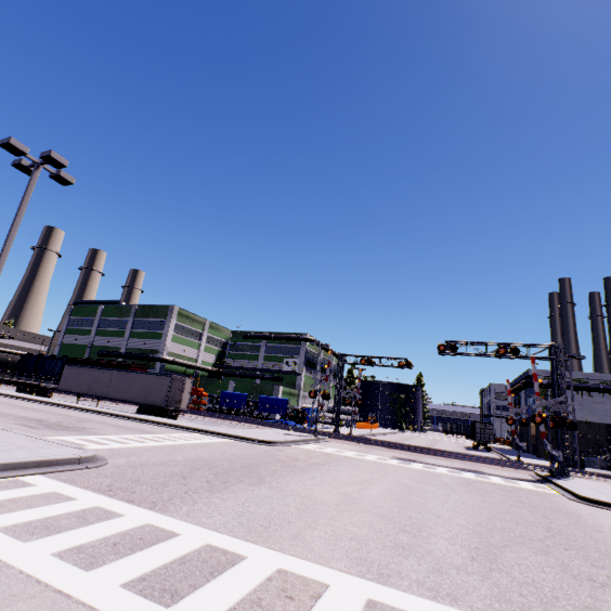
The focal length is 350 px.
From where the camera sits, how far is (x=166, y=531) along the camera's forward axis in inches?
245

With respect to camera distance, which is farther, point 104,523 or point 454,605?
point 104,523

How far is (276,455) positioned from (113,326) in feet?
166

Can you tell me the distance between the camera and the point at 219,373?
6201cm

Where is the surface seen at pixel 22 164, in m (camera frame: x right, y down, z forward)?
(-10.95, -5.41, 13.31)

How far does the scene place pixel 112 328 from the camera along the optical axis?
5736cm

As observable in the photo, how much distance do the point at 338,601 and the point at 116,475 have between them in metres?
7.65

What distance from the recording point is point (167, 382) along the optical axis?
98.0ft

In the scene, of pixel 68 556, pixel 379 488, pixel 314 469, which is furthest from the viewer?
pixel 314 469

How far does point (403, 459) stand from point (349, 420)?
16.3 metres

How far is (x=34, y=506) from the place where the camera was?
656 cm

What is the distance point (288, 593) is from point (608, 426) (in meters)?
35.4

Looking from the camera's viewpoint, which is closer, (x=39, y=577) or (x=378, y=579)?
(x=39, y=577)

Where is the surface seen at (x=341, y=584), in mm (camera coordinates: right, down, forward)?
(540, 4212, 5165)

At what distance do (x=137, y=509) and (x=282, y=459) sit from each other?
9.93 metres

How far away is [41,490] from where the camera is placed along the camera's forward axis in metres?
7.54

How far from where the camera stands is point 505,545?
805 centimetres

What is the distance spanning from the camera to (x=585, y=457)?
1603 inches

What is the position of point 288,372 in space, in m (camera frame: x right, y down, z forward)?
(-2.83, 11.20, 57.01)

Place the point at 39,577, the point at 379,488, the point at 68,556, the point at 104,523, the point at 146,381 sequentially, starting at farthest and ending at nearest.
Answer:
the point at 146,381 > the point at 379,488 > the point at 104,523 > the point at 68,556 > the point at 39,577

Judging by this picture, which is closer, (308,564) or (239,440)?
(308,564)

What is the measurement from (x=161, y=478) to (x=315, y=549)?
569 cm

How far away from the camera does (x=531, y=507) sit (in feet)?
42.2
